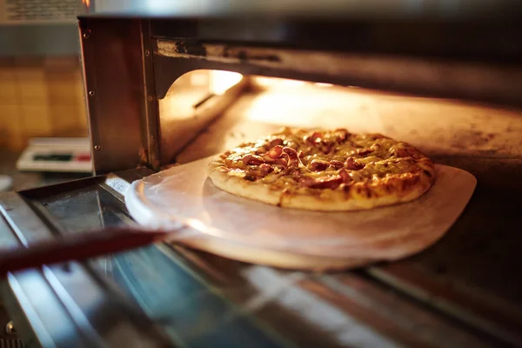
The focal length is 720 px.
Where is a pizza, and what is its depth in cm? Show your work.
Position in the image: (324, 170)
Opposite edges: (208, 169), (434, 172)
Size in the image = sqrt((434 - 208)^2 + (172 - 169)^2) = 226 px
Physical size: about 31.9 cm
Distance = focal length * physical size / size in the image = 720 * 31.9 / 226 = 101.6 cm
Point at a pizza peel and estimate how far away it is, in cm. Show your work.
Position in the image: (295, 225)
Opposite edges: (130, 212), (446, 228)
Size in the image = sqrt((446 - 130)^2 + (228 - 212)^2) = 316 px
Physical size: about 39.8 cm
Distance = focal length * physical size / size in the image = 720 * 39.8 / 316 = 90.7 cm
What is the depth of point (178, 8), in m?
0.860
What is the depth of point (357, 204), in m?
0.937
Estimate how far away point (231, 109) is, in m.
1.274
